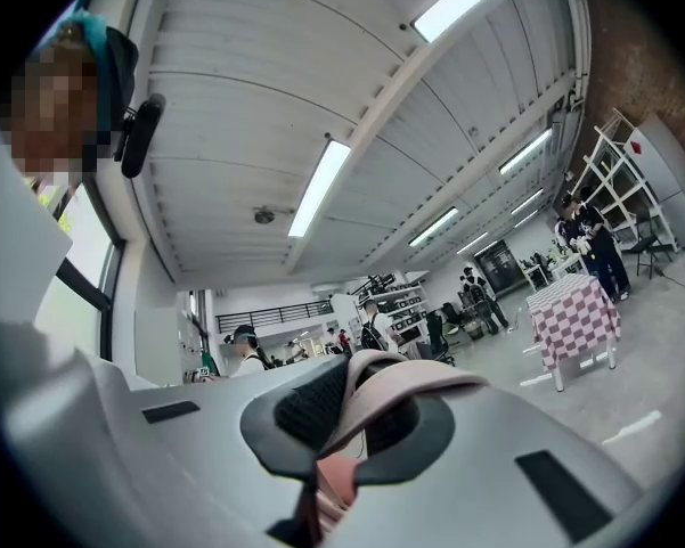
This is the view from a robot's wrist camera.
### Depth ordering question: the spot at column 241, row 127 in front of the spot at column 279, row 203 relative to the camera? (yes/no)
Yes.

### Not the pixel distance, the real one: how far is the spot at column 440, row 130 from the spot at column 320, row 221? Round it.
7 feet.

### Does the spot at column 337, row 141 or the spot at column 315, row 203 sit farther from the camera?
The spot at column 315, row 203.

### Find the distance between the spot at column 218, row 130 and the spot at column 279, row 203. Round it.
4 feet.

